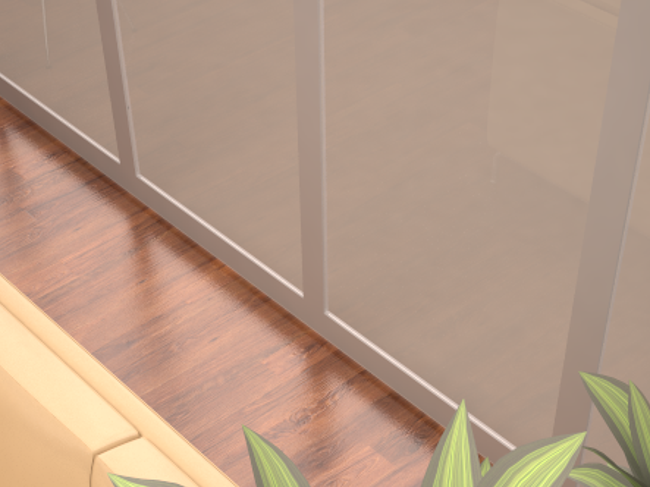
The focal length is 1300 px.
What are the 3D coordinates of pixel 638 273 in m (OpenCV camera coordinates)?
(0.70, 0.07, 2.95)

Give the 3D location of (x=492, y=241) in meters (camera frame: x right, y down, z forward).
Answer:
(0.42, 0.00, 3.30)

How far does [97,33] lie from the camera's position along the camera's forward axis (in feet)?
14.6

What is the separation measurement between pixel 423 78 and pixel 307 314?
1149 mm

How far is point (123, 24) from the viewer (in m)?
4.29

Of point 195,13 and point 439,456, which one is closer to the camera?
point 439,456

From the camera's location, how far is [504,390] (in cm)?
353

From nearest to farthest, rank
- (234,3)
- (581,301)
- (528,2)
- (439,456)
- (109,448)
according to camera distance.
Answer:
(439,456) → (109,448) → (528,2) → (581,301) → (234,3)

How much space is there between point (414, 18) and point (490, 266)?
65cm

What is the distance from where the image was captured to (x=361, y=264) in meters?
3.81

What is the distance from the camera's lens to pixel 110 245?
15.0 ft

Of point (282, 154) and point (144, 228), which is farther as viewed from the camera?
point (144, 228)

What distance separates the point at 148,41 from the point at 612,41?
1.88 m

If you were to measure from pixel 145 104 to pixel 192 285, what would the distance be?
0.62 meters

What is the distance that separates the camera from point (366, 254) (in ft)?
12.4

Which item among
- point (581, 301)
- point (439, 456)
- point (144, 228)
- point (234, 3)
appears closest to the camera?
point (439, 456)

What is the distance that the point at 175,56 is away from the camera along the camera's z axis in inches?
163

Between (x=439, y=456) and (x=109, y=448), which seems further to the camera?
(x=109, y=448)

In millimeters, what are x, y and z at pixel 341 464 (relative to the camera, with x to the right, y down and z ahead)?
(48, 642, 3736)

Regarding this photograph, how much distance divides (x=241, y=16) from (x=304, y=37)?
0.29 meters

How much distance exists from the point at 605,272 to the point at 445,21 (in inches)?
27.1

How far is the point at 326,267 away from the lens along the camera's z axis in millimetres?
3966

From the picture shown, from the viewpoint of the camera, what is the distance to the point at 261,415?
12.8 ft
